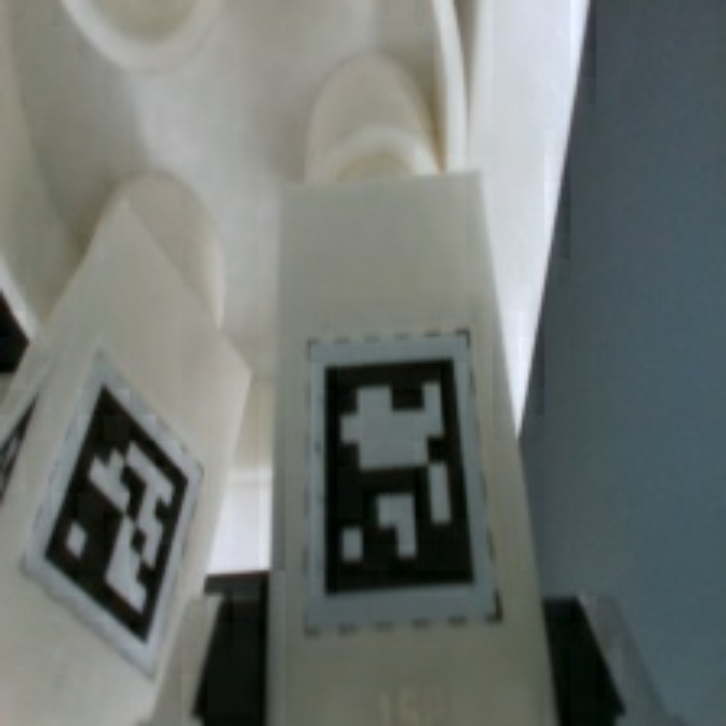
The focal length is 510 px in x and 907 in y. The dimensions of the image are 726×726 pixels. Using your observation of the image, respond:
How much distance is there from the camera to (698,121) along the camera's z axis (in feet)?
0.452

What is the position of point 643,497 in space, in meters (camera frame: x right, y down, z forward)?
(0.103, 0.030, 0.193)

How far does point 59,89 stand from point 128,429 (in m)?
0.050

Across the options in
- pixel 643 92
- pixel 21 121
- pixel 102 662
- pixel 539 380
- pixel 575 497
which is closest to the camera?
pixel 102 662

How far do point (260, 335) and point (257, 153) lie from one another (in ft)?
0.105

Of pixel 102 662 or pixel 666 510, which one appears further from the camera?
pixel 666 510

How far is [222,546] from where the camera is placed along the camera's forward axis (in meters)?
0.149

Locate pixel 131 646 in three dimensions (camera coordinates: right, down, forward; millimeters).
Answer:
(-43, 29, 93)

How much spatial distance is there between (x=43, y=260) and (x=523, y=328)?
11.1 centimetres

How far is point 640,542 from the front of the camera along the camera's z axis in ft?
0.666

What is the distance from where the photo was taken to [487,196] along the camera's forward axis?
10.9cm

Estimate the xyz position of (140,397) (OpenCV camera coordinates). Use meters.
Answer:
(-0.045, 0.004, 0.101)

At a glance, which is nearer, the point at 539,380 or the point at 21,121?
the point at 21,121

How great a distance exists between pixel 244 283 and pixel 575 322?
3.98 inches

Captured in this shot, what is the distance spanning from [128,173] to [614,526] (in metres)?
0.181

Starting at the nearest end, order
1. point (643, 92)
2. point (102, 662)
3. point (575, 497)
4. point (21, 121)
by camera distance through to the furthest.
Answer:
point (102, 662) → point (21, 121) → point (643, 92) → point (575, 497)

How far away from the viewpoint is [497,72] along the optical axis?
0.324 ft

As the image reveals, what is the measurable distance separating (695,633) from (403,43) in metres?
0.209

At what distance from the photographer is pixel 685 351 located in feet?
0.550

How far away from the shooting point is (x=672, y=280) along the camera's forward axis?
0.157 metres

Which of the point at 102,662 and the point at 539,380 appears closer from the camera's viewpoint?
the point at 102,662

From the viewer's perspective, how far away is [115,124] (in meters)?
0.121

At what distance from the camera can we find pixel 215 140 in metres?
0.125
